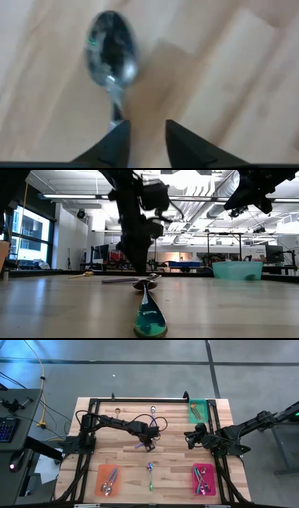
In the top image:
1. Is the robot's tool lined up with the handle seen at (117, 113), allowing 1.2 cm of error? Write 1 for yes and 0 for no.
0
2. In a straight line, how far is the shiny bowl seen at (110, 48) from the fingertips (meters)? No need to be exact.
0.05
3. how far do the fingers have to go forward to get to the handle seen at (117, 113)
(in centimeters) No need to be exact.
2
